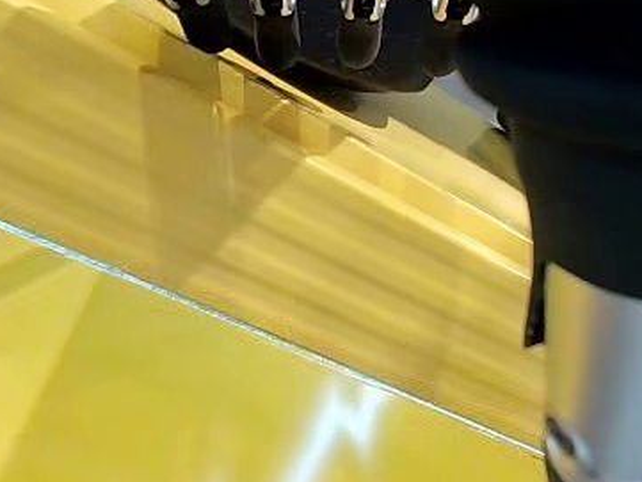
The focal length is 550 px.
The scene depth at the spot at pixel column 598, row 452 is 77 mm.
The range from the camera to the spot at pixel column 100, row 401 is 484 mm.
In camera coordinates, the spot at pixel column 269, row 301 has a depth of 140 mm.
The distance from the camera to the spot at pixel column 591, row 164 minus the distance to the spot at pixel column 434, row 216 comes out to -77 mm.
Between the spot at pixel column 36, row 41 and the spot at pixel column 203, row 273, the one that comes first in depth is the spot at pixel column 36, row 41.
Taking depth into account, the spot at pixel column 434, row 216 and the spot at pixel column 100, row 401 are 435 mm apart.
